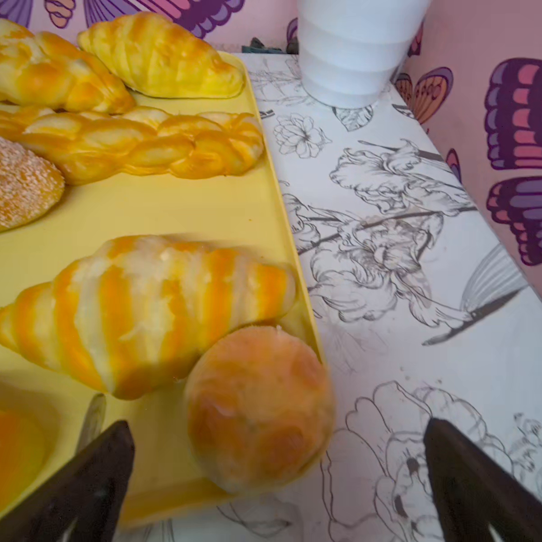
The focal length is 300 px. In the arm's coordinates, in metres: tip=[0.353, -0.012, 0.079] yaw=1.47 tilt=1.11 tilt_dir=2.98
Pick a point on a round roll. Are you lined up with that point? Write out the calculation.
Round roll: pixel (259, 408)
Going straight down, the gripper lands at: (273, 454)
Error right in the picture ~ -0.006 m
Error up in the picture ~ 0.014 m
Picture right, in the arm's axes = (cos(yaw), sin(yaw)) = (cos(1.47), sin(1.47)) = (0.101, 0.995)
Picture up, in the arm's axes = (-sin(yaw), cos(yaw)) = (-0.995, 0.101)
Move = error right * picture right + error up * picture up = -0.006 * (0.101, 0.995) + 0.014 * (-0.995, 0.101) = (-0.015, -0.005) m
Goal = tip + move = (0.353, -0.012) + (-0.015, -0.005) = (0.338, -0.017) m
Length of the move = sqrt((-0.015)**2 + (-0.005)**2) = 0.016 m
Lined up (within 0.02 m)? 0.016 < 0.02, so yes
